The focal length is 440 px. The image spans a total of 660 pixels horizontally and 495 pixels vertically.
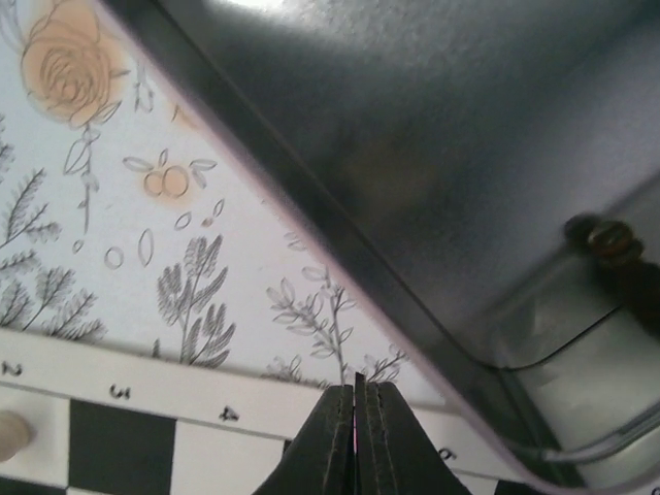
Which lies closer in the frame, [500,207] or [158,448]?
[500,207]

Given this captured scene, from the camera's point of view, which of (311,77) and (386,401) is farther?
(311,77)

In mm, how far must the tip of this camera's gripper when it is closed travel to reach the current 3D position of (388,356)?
48

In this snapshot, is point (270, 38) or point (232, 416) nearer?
point (270, 38)

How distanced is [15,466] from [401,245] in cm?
15.7

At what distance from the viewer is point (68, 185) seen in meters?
0.139

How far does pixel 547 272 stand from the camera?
13.1 centimetres

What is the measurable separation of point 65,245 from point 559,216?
15.2cm

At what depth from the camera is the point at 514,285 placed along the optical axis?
0.133 metres

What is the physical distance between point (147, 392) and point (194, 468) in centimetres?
3.2

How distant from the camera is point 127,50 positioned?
0.422ft

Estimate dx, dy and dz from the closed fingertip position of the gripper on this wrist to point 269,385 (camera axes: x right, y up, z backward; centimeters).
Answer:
(-2.7, -1.0, -5.1)

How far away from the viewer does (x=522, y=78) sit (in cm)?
12.0

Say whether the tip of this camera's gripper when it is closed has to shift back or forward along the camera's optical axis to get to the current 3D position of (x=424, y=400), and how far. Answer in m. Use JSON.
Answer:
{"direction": "forward", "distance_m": 0.049}

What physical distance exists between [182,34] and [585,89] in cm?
11.3

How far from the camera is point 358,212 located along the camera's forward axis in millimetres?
132

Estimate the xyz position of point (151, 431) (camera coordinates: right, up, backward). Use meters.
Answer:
(-0.061, -0.063, -0.154)

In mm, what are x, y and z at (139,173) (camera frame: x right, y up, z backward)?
(-57, 22, -136)

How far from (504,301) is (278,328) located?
0.071m

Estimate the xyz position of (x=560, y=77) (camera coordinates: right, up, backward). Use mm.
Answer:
(64, 47, -119)

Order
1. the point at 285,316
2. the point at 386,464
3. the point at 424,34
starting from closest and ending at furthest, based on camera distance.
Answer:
1. the point at 386,464
2. the point at 424,34
3. the point at 285,316

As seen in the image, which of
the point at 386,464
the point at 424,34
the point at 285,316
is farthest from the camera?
the point at 285,316

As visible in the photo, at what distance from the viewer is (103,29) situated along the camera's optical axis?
12.8cm

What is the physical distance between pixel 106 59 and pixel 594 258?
0.154m

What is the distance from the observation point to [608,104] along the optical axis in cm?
11.9

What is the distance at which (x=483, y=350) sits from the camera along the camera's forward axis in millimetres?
138

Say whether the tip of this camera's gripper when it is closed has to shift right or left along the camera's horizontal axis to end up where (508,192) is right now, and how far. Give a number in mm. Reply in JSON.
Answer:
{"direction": "right", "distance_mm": 45}
